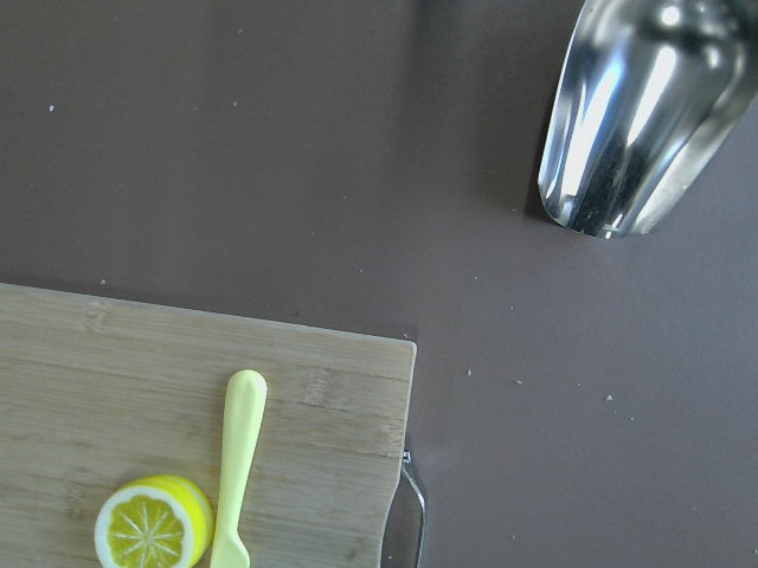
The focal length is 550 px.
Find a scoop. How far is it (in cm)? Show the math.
Pixel: (659, 77)
Edge pixels: (558, 91), (730, 130)
Apparent size = sqrt((730 - 558)^2 + (130 - 91)^2) = 176 px
Actual size ≈ 9.0 cm
Distance from the camera = focal length * actual size / apparent size = 550 * 9.0 / 176 = 28.1 cm
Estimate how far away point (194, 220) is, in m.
0.328
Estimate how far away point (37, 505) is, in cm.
32.1
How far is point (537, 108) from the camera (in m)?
0.313
